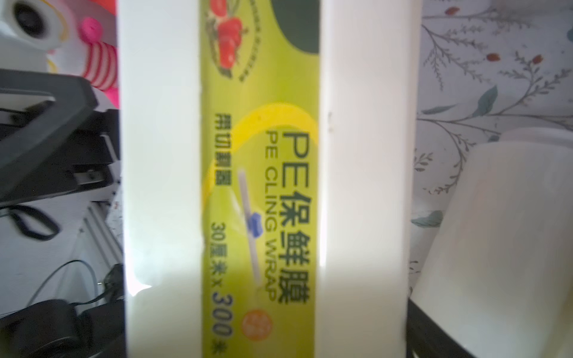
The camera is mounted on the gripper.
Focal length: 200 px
| the yellow-green label located at (x=259, y=36) alignment move from the gripper axis | 0.7cm to the left, 9.5cm up. |
